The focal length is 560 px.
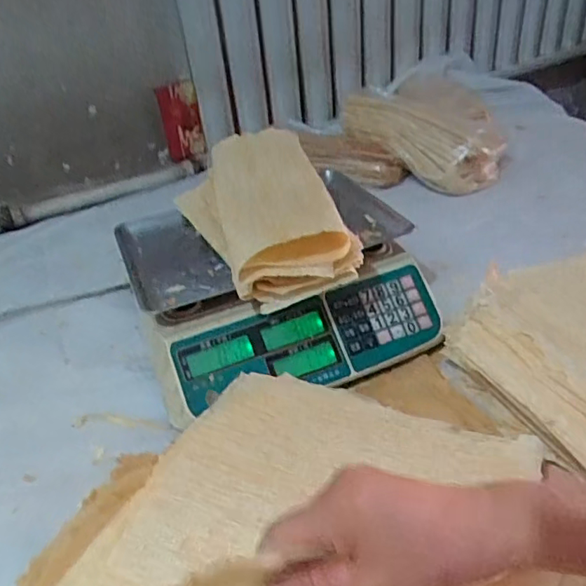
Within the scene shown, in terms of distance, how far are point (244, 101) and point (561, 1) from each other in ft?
3.719

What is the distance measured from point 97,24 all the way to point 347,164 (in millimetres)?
527

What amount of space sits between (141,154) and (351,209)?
0.620m

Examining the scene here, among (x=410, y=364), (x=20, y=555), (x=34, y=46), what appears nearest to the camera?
(x=20, y=555)

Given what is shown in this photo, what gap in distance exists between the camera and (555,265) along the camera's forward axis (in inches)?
23.84

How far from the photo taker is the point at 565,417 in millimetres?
472

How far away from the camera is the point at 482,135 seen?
1.004 m

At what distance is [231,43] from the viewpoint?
1101mm

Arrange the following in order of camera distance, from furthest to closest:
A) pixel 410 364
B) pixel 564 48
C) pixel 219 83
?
pixel 564 48, pixel 219 83, pixel 410 364

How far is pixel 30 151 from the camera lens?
1.080 metres

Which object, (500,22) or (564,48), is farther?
(564,48)

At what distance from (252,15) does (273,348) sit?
2.531 feet

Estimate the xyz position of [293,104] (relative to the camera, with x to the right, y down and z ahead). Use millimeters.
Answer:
(1, -405, 1203)

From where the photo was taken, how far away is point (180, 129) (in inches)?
46.47

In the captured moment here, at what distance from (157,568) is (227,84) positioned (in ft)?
3.178

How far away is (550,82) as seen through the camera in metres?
1.714

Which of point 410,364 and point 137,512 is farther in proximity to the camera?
point 410,364

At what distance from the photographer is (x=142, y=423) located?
0.606m

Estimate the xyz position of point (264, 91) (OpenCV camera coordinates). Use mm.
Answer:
(-60, -426, 1182)

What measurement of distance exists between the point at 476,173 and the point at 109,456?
0.737m

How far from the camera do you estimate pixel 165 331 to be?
0.597 metres

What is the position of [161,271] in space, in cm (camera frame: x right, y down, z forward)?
(-15.5, -2.5, 66.2)

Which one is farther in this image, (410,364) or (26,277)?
(26,277)
